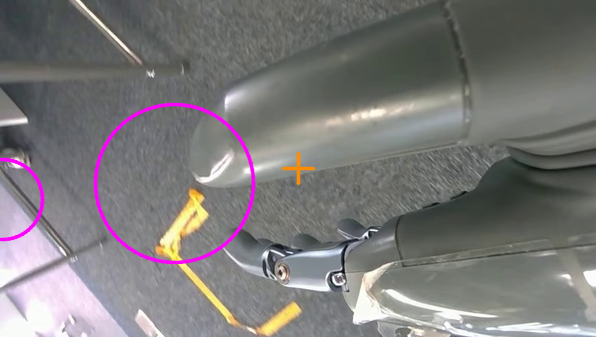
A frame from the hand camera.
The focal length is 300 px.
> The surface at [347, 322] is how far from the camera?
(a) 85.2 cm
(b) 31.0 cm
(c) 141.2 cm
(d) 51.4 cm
a
